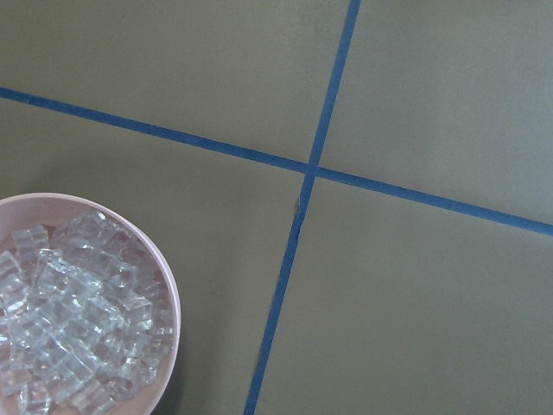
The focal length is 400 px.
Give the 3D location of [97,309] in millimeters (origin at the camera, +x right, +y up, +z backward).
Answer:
(-148, -85, -328)

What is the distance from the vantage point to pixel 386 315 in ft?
1.272

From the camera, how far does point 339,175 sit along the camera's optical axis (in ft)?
1.285

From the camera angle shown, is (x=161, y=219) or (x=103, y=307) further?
(x=161, y=219)

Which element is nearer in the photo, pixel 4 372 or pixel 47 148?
pixel 4 372

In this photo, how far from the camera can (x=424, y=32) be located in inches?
15.54

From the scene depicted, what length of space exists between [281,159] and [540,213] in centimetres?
25.9

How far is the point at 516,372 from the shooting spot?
15.16 inches

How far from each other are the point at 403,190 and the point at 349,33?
0.540 feet

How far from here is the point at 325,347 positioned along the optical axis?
0.387m

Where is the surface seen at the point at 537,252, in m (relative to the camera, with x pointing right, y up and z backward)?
(0.254, -0.046, -0.388)

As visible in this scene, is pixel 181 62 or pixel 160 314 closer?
pixel 160 314

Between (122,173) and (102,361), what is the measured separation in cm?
17.3

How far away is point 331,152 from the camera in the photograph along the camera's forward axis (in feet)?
1.287

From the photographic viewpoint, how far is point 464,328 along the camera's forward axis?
387 millimetres

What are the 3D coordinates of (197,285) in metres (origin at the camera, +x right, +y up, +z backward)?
(-0.078, -0.078, -0.390)

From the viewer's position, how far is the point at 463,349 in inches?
15.20

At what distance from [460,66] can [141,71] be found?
31.5 centimetres

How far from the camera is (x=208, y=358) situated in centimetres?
38.8

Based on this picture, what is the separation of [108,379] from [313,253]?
21.0 cm

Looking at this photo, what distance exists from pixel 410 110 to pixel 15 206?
35.5 centimetres
